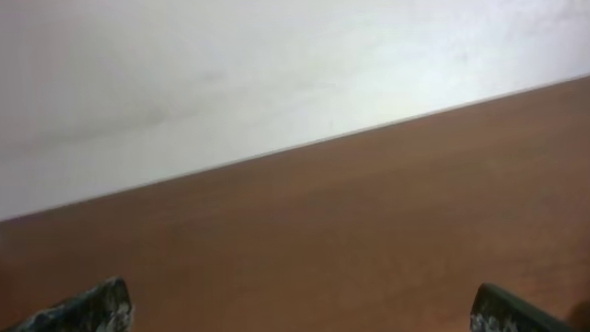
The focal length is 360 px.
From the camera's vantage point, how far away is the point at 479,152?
0.566 metres

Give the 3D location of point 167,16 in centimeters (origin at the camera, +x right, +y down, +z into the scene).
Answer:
(-19.6, -23.0, 55.8)

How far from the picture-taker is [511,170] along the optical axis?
0.514 meters

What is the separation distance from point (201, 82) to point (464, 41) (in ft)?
1.567

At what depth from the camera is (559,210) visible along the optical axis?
1.415 ft

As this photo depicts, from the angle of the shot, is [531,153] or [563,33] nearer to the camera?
[531,153]

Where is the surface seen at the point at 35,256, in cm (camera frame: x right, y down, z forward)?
(-41.1, 14.5, 57.2)

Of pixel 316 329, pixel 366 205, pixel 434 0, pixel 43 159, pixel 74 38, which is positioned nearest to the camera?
pixel 316 329

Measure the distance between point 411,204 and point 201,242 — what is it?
1.011ft

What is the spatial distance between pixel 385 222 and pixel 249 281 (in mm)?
195

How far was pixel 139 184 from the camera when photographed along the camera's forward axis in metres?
0.700

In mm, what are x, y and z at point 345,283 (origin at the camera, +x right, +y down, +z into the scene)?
(60, 137, 409)

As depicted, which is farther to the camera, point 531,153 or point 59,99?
point 59,99

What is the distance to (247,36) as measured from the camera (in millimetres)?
589

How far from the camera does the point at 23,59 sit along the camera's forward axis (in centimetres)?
56.3

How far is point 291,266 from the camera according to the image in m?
0.448

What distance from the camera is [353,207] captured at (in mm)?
518

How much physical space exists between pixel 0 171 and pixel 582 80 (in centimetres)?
112.5

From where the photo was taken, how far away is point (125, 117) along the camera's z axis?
2.070ft

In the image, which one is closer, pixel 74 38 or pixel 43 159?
pixel 74 38

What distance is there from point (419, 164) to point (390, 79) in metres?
0.183

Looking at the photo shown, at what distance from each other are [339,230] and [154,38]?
41.5cm

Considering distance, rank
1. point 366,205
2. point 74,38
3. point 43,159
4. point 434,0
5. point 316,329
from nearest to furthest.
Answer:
point 316,329 < point 366,205 < point 74,38 < point 434,0 < point 43,159
